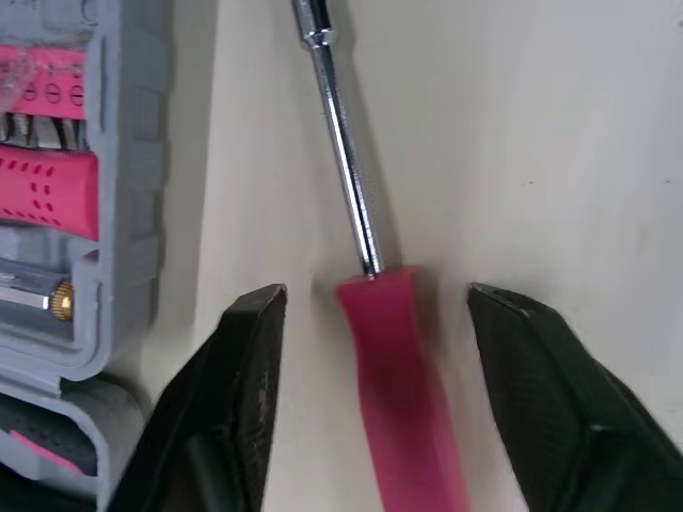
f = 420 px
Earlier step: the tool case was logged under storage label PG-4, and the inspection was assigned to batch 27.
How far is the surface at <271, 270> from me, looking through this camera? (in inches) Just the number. 4.6
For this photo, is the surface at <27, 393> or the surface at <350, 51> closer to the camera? surface at <350, 51>
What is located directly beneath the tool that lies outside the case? A pale, flat surface lies directly beneath the tool.
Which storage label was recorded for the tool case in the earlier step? The recorded storage label was PG-4.
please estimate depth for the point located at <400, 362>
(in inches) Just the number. 3.9
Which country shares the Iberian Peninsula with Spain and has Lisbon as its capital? Portugal
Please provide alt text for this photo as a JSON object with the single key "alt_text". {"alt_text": "A pink-handled tool with a metal shaft lies on a pale surface between two dark gripper fingers, beside a grey tool case."}
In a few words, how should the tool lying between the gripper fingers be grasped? Firmly, by its handle
